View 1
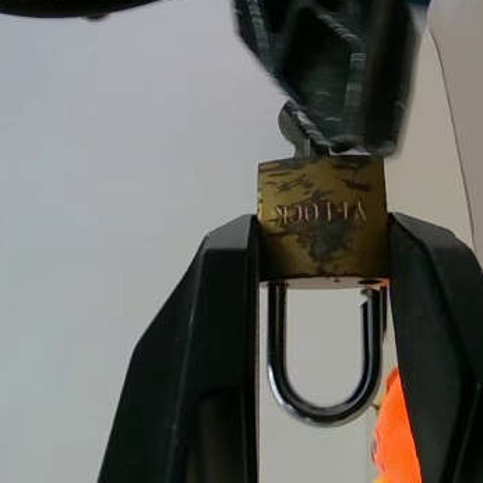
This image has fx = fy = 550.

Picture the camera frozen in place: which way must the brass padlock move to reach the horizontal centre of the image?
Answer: left
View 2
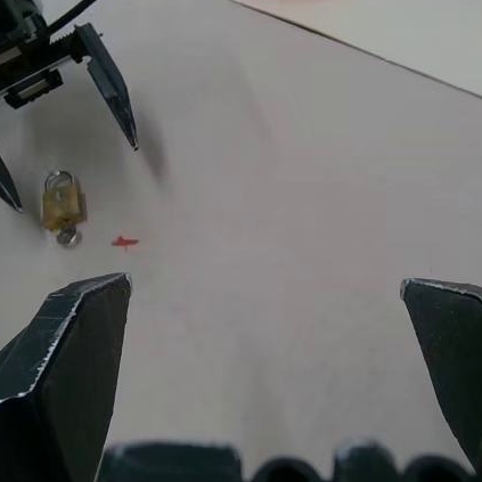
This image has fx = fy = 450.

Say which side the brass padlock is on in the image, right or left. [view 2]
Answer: left
